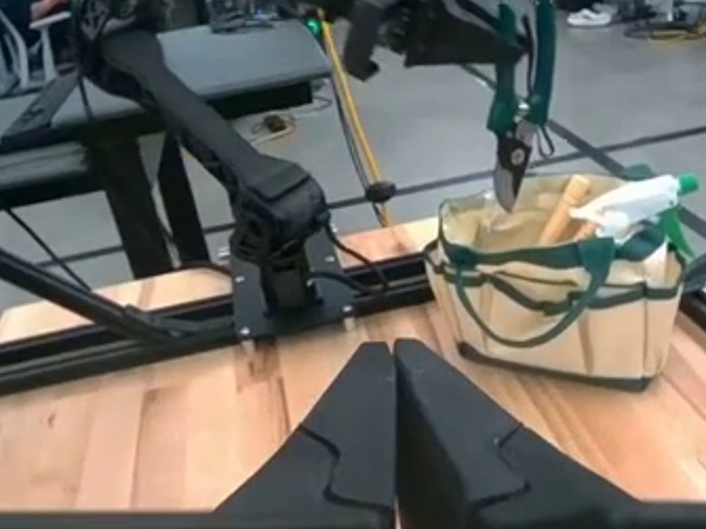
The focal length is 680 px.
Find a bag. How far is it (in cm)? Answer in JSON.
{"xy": [557, 310], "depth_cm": 53.9}
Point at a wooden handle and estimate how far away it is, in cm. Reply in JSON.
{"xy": [576, 188], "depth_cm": 61.1}
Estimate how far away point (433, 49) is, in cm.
48.1
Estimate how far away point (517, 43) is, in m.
0.473
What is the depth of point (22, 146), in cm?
120.8
